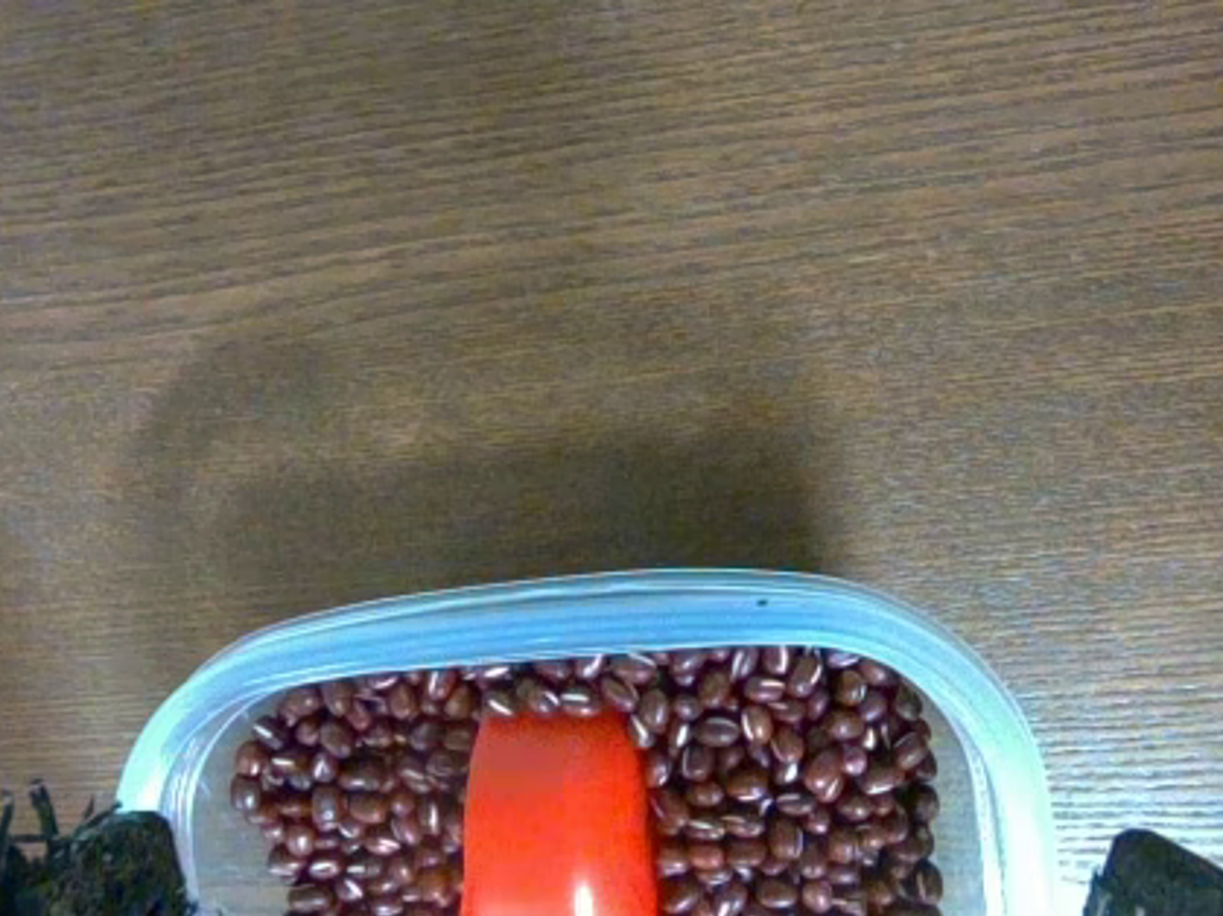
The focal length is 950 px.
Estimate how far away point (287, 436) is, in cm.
23.3
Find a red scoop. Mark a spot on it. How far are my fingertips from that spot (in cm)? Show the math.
Where the fingertips would meet: at (646, 870), depth ≈ 9.5 cm
Red scoop: at (561, 847), depth ≈ 16.8 cm
Ahead = object depth − fingertip depth = 16.8 − 9.5 = 7.3 cm
Right of the fingertips ≈ -1.5 cm
Down from the fingertips ≈ 2.3 cm
Distance = √(ahead² + right² + down²) = √(7.3² + (-1.5)² + 2.3²) = 7.8 cm
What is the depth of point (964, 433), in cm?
21.7
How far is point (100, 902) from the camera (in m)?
0.08
